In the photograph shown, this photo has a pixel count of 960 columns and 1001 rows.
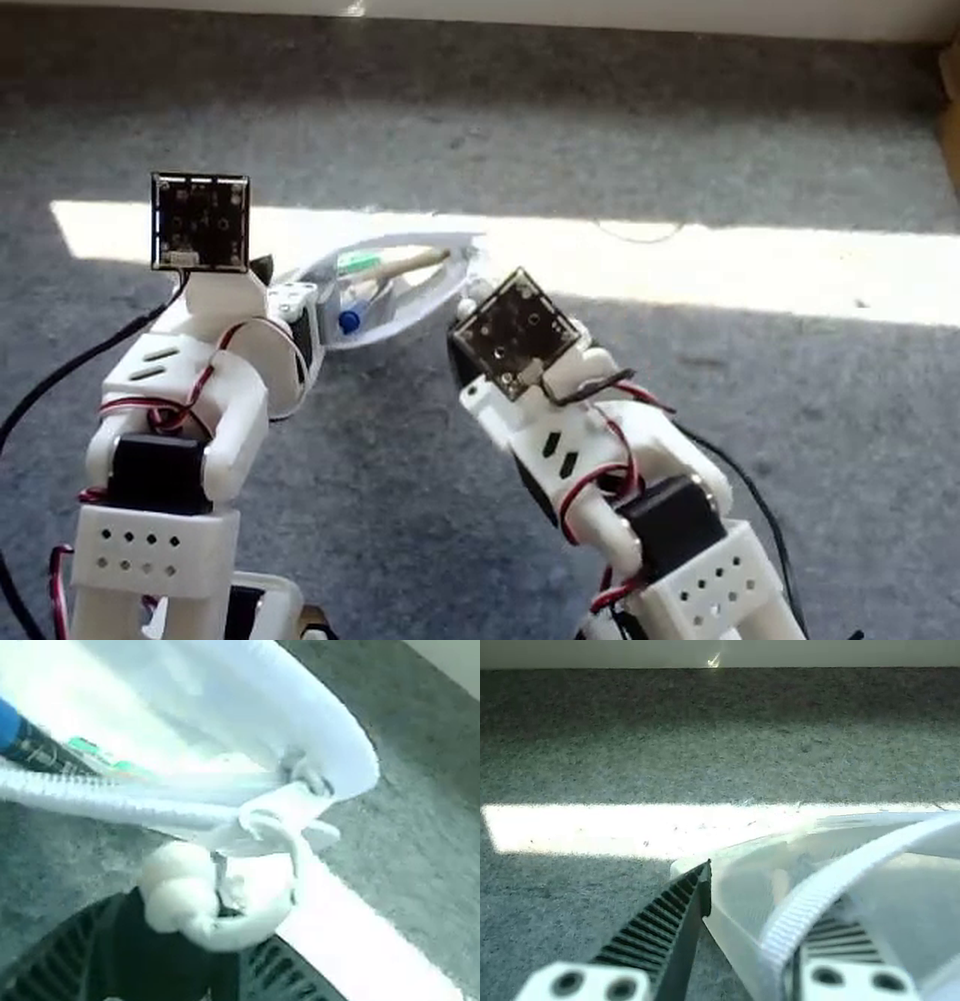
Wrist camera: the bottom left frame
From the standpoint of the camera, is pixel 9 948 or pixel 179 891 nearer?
pixel 179 891

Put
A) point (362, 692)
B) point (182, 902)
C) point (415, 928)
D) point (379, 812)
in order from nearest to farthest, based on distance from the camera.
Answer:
point (182, 902)
point (415, 928)
point (379, 812)
point (362, 692)

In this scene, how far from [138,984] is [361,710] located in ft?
1.04

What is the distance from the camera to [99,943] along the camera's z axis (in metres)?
0.12

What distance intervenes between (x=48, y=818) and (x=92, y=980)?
190 mm

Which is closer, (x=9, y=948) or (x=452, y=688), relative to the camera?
(x=9, y=948)

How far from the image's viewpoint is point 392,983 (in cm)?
30.3

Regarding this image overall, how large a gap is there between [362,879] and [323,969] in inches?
2.26

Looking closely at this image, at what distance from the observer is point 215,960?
0.388 ft

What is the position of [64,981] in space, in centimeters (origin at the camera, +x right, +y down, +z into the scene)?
(-2.8, 2.6, 10.4)

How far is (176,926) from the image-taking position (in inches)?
4.44

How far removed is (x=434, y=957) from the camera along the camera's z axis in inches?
12.54

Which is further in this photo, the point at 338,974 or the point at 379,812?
the point at 379,812

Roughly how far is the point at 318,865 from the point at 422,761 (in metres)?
0.12

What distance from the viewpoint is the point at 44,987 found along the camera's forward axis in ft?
0.33

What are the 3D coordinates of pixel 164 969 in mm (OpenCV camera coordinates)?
(-14, 27, 115)

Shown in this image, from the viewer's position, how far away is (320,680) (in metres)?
0.41

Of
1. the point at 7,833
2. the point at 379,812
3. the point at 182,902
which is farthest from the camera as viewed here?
the point at 379,812

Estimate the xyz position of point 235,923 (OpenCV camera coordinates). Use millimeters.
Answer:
(-1, 18, 115)

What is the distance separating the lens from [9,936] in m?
0.25

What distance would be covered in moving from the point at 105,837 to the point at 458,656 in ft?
0.95

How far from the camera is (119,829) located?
0.29 m

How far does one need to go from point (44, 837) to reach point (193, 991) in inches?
7.17
